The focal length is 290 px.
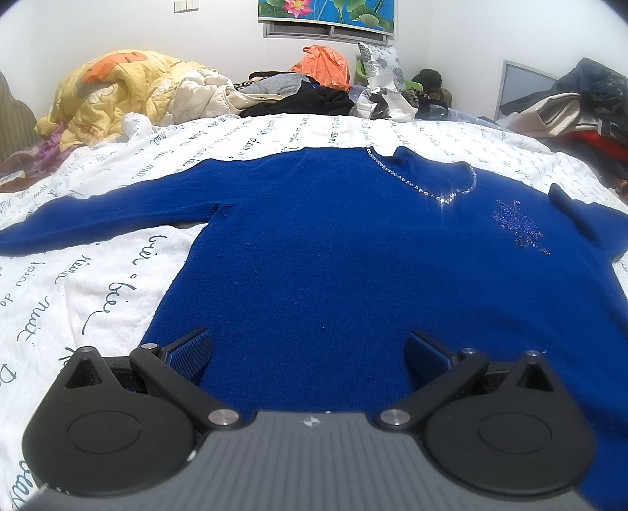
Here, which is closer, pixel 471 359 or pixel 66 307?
pixel 471 359

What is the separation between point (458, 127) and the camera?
2.095ft

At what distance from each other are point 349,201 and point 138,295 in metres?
0.20

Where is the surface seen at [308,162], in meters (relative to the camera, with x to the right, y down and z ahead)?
(-0.002, -0.131, 0.356)

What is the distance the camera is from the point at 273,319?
0.16 meters

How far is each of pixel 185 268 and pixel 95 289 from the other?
0.08 metres

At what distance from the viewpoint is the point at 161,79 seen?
62.4 centimetres

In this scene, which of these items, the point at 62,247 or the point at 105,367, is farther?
the point at 62,247

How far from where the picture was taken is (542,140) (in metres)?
1.14

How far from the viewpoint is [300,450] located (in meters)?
0.05

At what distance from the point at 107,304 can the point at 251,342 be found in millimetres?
109

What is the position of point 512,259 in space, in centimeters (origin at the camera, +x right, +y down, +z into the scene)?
(17.8, -0.6, 21.4)

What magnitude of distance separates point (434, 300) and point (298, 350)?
9.3 cm

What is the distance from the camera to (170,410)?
0.06m

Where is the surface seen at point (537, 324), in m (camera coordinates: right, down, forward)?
(0.157, 0.040, 0.155)

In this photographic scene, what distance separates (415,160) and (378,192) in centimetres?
13.1

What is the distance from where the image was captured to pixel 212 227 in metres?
0.23

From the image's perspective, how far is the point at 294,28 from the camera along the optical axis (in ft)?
5.47

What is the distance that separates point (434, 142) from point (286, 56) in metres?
1.90

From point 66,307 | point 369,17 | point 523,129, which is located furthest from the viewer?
point 369,17

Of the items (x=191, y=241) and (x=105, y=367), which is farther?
(x=191, y=241)

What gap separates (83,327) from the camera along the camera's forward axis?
0.483 feet

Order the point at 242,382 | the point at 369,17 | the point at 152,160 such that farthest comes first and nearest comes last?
the point at 369,17 > the point at 152,160 > the point at 242,382
